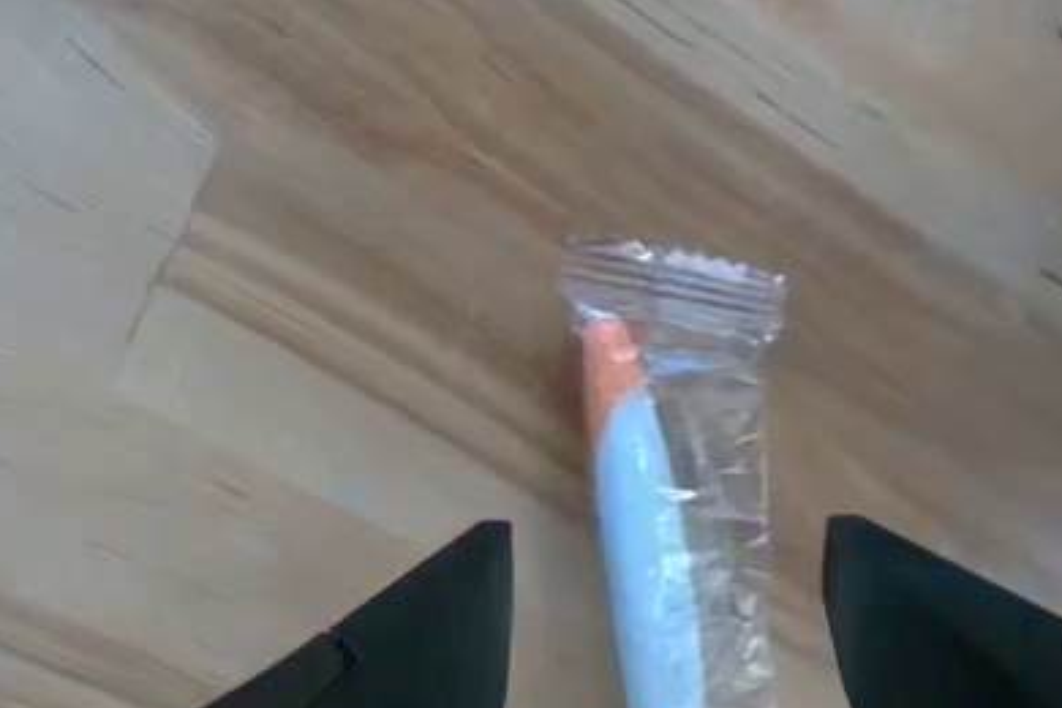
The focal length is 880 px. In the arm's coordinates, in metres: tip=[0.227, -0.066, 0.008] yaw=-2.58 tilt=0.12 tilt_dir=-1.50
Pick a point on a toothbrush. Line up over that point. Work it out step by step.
Toothbrush: at (652, 592)
Going straight down, the gripper lands at: (667, 497)
Error right in the image ~ -0.002 m
Error up in the image ~ -0.015 m
Image right, in the arm's axes = (cos(yaw), sin(yaw)) = (cos(-2.58), sin(-2.58)) = (-0.846, -0.533)
Image up, in the arm's axes = (-sin(yaw), cos(yaw)) = (0.533, -0.846)
Move = error right * image right + error up * image up = -0.002 * (-0.846, -0.533) + (-0.015) * (0.533, -0.846) = (-0.006, 0.014) m
Target = tip + move = (0.227, -0.066) + (-0.006, 0.014) = (0.221, -0.052) m
Length of the move = sqrt((-0.006)**2 + 0.014**2) = 0.015 m
Already lined up (within 0.02 m)? 0.015 < 0.02, so yes
